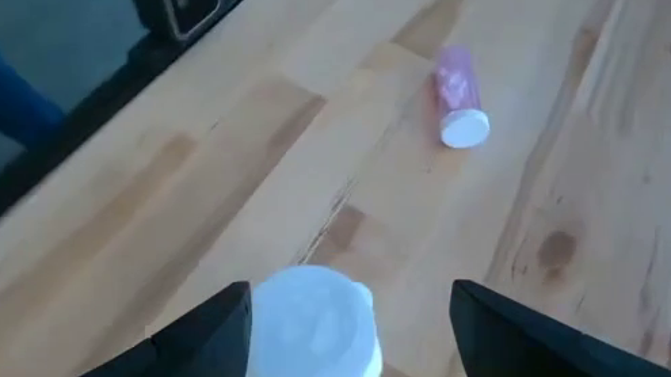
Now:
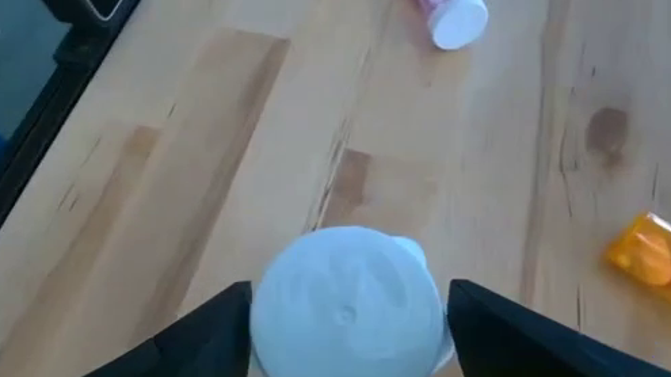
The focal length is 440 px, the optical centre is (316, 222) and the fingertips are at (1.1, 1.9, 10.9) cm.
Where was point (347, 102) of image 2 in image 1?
[358, 165]
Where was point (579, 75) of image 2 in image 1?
[547, 199]
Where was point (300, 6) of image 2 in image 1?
[343, 73]
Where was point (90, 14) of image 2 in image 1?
[170, 29]
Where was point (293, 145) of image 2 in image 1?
[304, 187]
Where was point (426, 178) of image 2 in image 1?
[403, 245]
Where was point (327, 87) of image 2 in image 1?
[345, 148]
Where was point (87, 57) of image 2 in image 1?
[156, 60]
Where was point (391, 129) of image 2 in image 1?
[387, 198]
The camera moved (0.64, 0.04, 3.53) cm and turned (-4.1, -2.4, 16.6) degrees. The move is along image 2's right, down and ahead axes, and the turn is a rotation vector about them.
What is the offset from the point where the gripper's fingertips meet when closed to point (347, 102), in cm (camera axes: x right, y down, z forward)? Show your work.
Same point in image 1: (358, 165)
Lens distortion: small
With the camera's turn undone = (358, 165) rotated by (4.1, 2.4, -16.6) degrees = (354, 120)
Disparity in y = 120 − 102 = 18 px
Pixels from centre = 120 − 222 = -102 px
Depth = (focal length × move down − pixels from centre × move ahead) / disparity = (440 × 0.04 − (-102) × 3.53) / 18 = (17.6 − (-360.06)) / 18 = 377.66 / 18 = 21.0 cm
Right of the camera = (x − centre x) × depth / focal length = (347 − 316) × 21.0 / 440 = 1.5 cm
Down from the camera = (y − centre y) × depth / focal length = (102 − 222) × 21.0 / 440 = -5.7 cm
Offset = (right, down, depth) − fingertips = (1.5, -5.7, 21.0) − (1.1, 1.9, 10.9) = (0.4, -7.6, 10.1) cm
Between the fingers? no
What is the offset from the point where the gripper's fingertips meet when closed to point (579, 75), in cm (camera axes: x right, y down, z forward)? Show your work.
Same point in image 1: (547, 199)
Lens distortion: small
With the camera's turn undone = (547, 199) rotated by (4.1, 2.4, -16.6) degrees = (552, 97)
Disparity in x = 552 − 579 = -27 px
Pixels from centre = 552 − 316 = 236 px
Depth = (focal length × move right − pixels from centre × move ahead) / disparity = (440 × 0.64 − 236 × 3.53) / (-27) = (281.6 − 833.08) / (-27) = -551.48 / (-27) = 20.4 cm
Right of the camera = (x − centre x) × depth / focal length = (579 − 316) × 20.4 / 440 = 12.2 cm
Down from the camera = (y − centre y) × depth / focal length = (75 − 222) × 20.4 / 440 = -6.8 cm
Offset = (right, down, depth) − fingertips = (12.2, -6.8, 20.4) − (1.1, 1.9, 10.9) = (11.1, -8.7, 9.5) cm
Between the fingers? no
